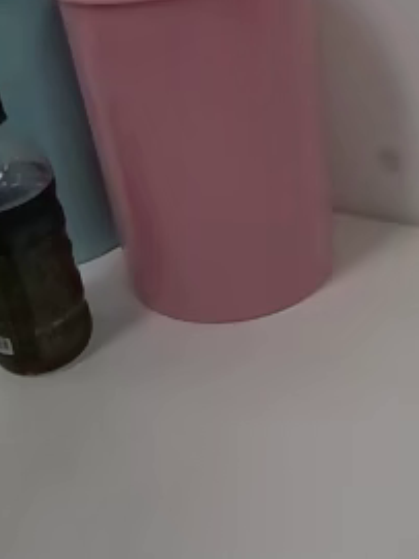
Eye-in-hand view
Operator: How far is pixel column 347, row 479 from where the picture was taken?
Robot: 419 millimetres
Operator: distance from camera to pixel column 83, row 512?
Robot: 424 millimetres
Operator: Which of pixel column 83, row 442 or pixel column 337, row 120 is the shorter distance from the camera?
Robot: Pixel column 83, row 442
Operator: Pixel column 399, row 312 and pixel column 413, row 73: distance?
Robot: 162 millimetres
